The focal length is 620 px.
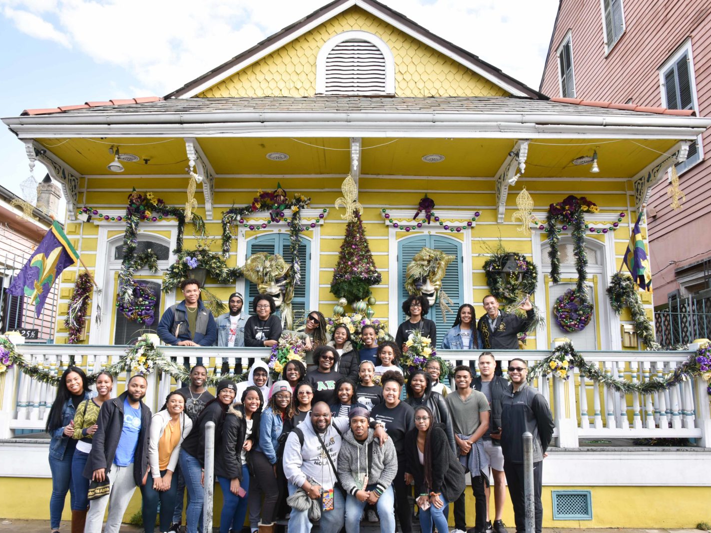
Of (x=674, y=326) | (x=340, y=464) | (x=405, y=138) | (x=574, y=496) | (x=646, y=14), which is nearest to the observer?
(x=340, y=464)

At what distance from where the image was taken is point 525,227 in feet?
27.3

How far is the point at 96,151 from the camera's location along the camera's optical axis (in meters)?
8.71

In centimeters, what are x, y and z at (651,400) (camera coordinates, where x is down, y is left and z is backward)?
(150, -330, -705)

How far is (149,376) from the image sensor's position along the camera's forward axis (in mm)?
6827

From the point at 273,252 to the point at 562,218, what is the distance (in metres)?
4.38

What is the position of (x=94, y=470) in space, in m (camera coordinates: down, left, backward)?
(1.73, 2.22, -5.24)

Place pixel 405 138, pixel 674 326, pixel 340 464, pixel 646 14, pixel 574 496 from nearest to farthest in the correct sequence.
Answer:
1. pixel 340 464
2. pixel 574 496
3. pixel 405 138
4. pixel 674 326
5. pixel 646 14

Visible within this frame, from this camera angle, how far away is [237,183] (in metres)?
9.50

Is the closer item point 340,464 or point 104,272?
point 340,464

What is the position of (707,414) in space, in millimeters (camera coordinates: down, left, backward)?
(1630, -3866, -6948)

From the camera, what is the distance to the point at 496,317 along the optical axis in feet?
25.0

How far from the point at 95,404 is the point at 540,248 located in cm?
661

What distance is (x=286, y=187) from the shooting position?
375 inches

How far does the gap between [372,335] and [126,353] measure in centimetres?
280

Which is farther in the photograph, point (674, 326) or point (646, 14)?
point (646, 14)

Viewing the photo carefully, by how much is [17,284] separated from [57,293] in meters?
6.27

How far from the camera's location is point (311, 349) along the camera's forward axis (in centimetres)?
670

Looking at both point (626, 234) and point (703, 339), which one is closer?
point (703, 339)

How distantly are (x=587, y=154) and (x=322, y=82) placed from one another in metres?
4.52

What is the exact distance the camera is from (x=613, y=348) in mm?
9319

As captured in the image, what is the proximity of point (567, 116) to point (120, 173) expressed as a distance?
21.3 feet

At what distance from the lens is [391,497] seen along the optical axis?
5.39m
